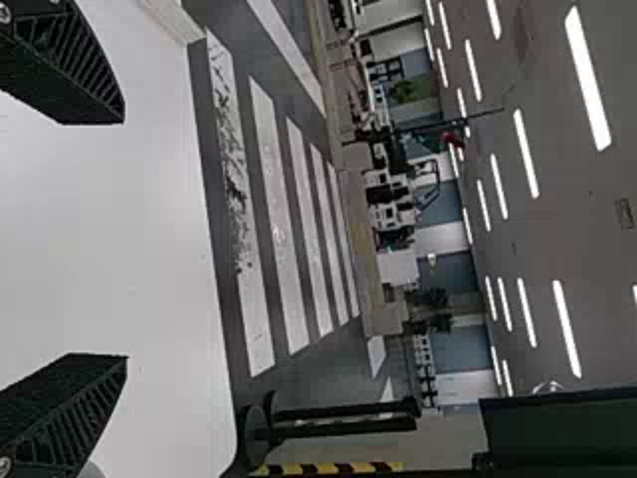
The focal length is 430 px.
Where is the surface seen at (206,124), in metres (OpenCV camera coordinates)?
(-0.669, -0.680, 2.516)

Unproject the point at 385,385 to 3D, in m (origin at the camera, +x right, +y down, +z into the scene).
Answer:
(1.117, 2.490, 7.462)

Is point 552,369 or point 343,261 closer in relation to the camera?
point 343,261

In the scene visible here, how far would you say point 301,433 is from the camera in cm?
224.3

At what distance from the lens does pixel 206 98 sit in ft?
8.445

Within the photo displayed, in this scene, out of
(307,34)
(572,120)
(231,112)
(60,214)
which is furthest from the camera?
(307,34)

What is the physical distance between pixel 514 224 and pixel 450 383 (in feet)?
27.236

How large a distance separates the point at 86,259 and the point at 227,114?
2.586 meters

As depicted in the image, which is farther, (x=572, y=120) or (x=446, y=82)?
(x=446, y=82)

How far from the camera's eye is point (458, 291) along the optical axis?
1470.7 centimetres

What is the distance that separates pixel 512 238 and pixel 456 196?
6840mm

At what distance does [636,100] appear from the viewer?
10.596 ft

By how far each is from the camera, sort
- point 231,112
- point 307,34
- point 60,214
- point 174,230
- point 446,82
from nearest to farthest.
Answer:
point 60,214, point 174,230, point 231,112, point 307,34, point 446,82

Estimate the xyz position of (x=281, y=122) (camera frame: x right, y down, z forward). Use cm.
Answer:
(-35.9, -111.7, 412.1)

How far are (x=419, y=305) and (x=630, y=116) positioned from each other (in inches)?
475.05

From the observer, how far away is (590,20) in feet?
12.087

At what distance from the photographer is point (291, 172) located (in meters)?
4.132

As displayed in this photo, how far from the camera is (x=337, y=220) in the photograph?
6029 mm

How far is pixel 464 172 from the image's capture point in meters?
12.516

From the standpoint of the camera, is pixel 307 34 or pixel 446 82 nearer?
pixel 307 34

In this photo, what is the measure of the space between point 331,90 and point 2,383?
697.8 cm

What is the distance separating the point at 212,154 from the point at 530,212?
5.562 m

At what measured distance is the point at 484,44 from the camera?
24.229 feet
